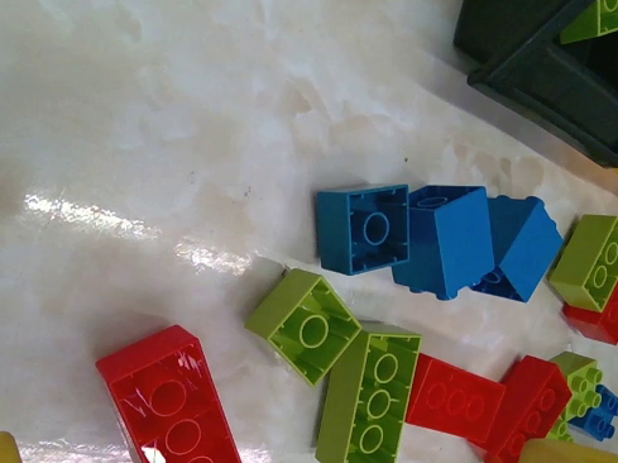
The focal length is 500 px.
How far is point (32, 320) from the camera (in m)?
0.159
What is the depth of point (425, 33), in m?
0.218
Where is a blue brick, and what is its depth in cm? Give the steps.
Location: (364, 224)
Edges: (319, 232), (408, 227)
Size in pixels = √((408 − 319)² + (232 − 227)²) = 89 px
Real size ≈ 3.6 cm
Distance = focal length × real size / size in pixels = 500 × 3.6 / 89 = 20.2 cm
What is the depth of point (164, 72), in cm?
16.6
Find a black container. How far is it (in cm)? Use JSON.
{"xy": [603, 92], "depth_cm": 21.8}
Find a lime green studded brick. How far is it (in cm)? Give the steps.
Location: (372, 376)
Edges: (327, 393), (406, 410)
Size in pixels = √((406 − 327)² + (410 − 393)²) = 81 px
Real size ≈ 3.7 cm
Distance = focal length × real size / size in pixels = 500 × 3.7 / 81 = 22.8 cm
